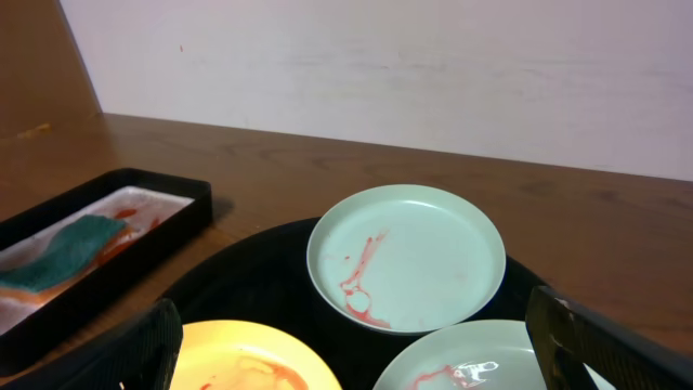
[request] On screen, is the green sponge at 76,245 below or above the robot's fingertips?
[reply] above
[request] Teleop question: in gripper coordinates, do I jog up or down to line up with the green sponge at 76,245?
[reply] down
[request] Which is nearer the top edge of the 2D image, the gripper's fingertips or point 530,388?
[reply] the gripper's fingertips
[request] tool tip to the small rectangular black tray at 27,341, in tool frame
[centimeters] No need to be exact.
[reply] left 25, down 15 and forward 12
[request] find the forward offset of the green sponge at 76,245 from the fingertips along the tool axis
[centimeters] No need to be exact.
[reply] 23
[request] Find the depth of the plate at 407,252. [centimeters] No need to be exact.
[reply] 35
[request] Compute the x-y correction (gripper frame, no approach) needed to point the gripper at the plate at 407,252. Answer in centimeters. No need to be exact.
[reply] right 6 and down 13
